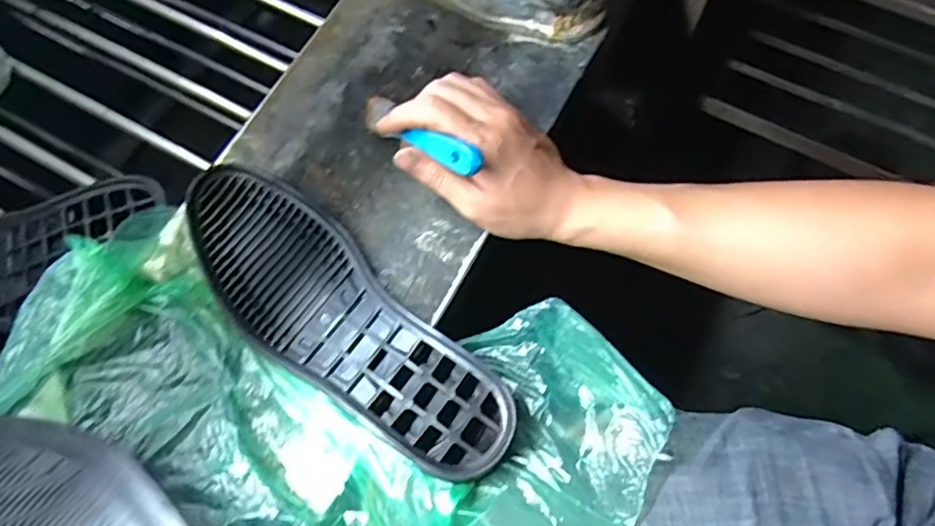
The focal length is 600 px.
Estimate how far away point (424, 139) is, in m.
0.422
